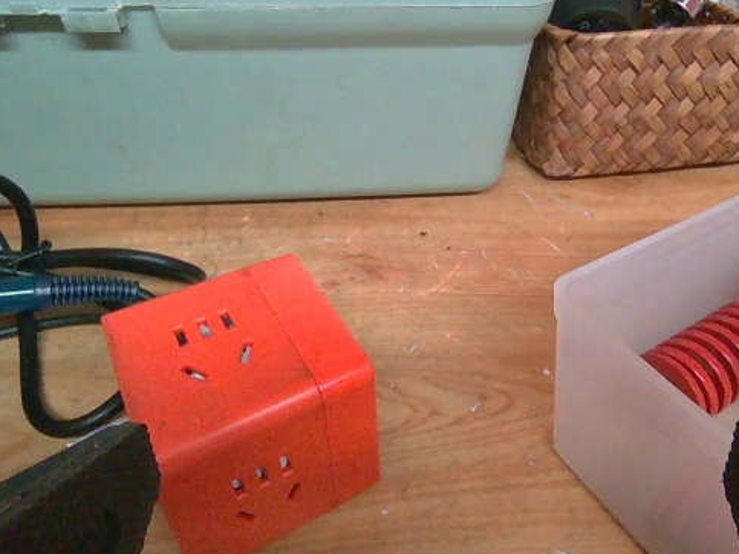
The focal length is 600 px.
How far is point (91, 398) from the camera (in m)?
0.215
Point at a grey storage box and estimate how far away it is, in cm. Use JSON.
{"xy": [242, 20], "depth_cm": 24.4}
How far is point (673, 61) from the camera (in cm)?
30.8
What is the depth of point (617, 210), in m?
0.325
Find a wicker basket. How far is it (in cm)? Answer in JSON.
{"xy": [701, 97], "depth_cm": 32.2}
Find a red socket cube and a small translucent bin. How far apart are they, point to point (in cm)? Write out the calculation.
Red socket cube: pixel (242, 403), depth ≈ 14.6 cm
Small translucent bin: pixel (625, 387), depth ≈ 15.4 cm
Gap across the image ≈ 9.7 cm
Depth gap = 15.4 − 14.6 = 0.8 cm
Straight-line distance = √(gap across the image² + depth gap²) = √(9.7² + 0.8²) = 9.7 cm
